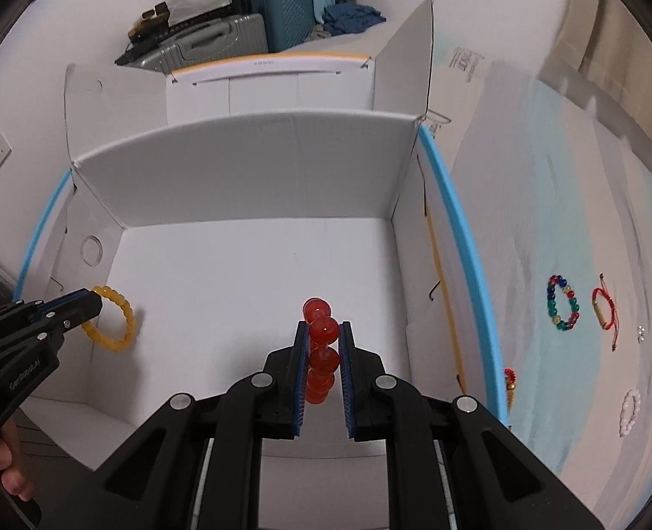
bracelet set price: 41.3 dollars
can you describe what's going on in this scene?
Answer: a black two-fingered gripper is holding something made of shiny red beads over an open white box with blue edging. another black gripper on the left has a yellow beaded bracelet by its tip. more bracelets lie on the striped fabric to the right, and there's a grey case in the background.
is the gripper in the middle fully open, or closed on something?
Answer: it's closed on some red beads.
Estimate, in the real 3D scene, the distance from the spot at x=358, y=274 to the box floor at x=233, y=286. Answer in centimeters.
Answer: They're about 11.5 centimetres apart.
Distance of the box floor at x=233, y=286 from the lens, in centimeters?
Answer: Somewhere near 23.2 centimetres.
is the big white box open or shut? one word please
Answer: open
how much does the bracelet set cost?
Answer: 41.3 dollars
